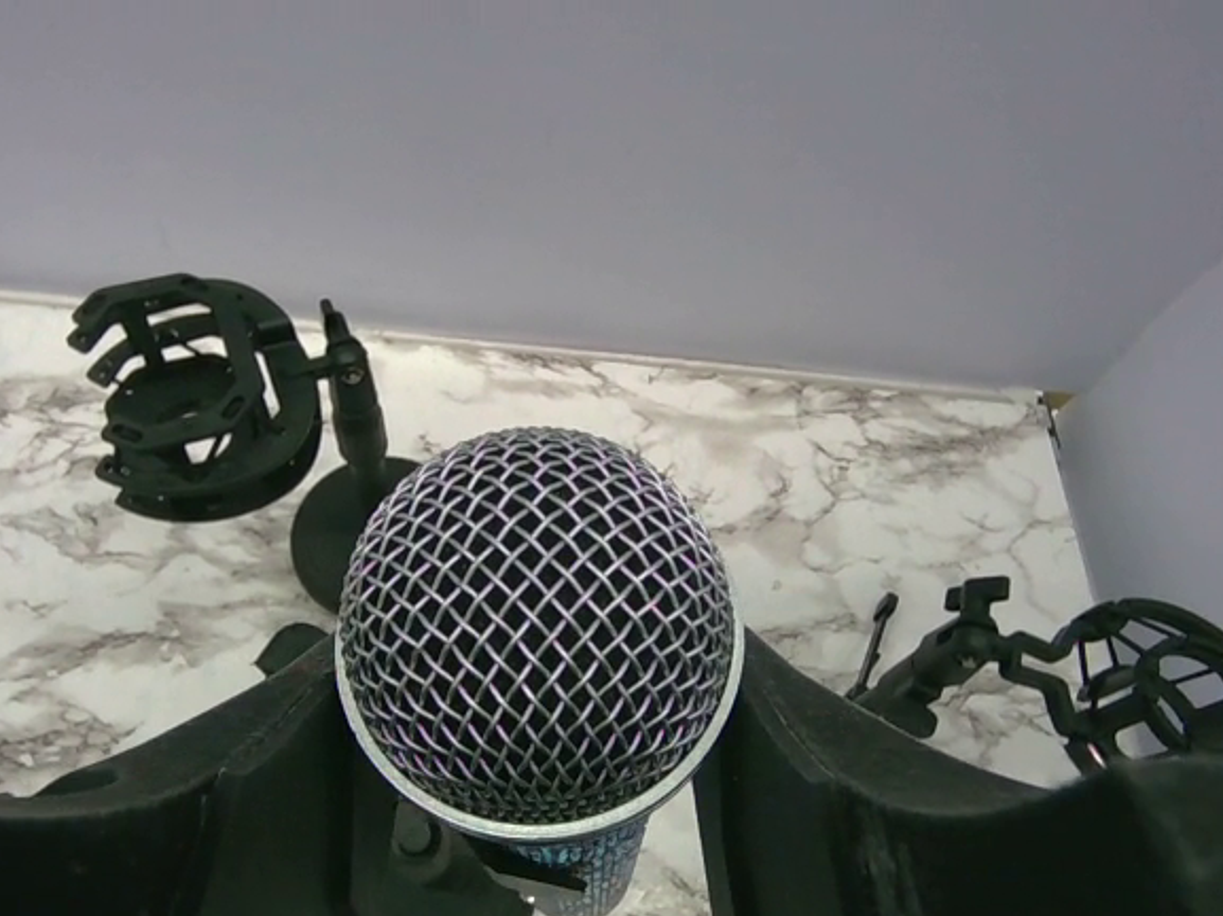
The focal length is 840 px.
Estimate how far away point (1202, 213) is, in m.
0.496
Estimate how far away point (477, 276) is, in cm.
56.4
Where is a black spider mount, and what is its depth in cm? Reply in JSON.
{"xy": [210, 433], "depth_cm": 30.5}
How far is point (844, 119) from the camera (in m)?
0.449
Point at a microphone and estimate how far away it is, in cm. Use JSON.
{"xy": [541, 641], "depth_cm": 9.2}
